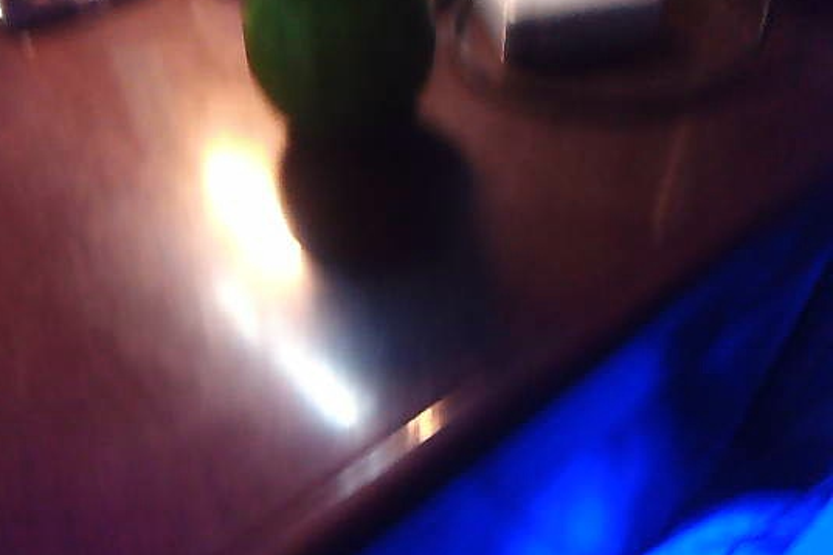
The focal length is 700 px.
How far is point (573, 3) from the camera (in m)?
0.338
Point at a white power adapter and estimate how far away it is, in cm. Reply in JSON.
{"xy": [548, 11], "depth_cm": 33.9}
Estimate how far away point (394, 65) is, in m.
0.276
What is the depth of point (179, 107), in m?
0.352
